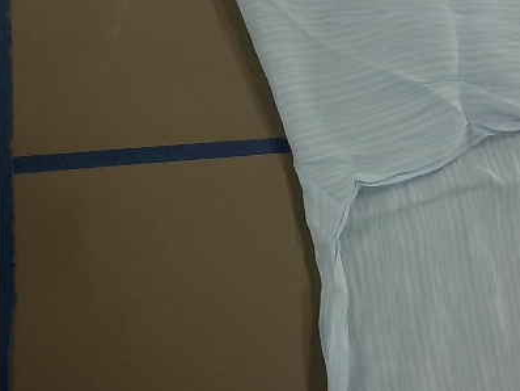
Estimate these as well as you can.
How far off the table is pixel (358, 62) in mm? About 0 millimetres.
